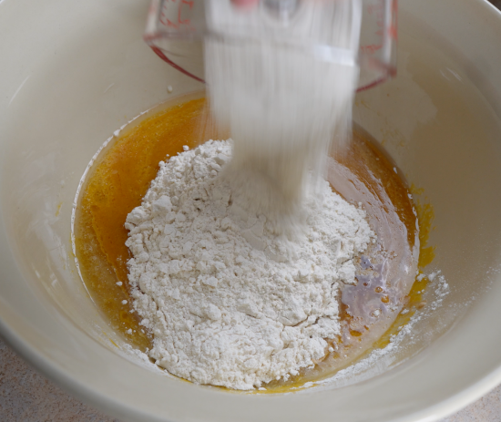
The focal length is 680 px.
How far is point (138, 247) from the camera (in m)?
0.34
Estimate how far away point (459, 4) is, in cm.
33.8
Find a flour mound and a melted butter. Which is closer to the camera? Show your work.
Flour mound: pixel (237, 275), depth ~ 31.8 cm
Melted butter: pixel (345, 179), depth ~ 38.0 cm
Compare the depths: 31.8 < 38.0
Closer: flour mound
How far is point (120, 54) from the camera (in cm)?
36.7
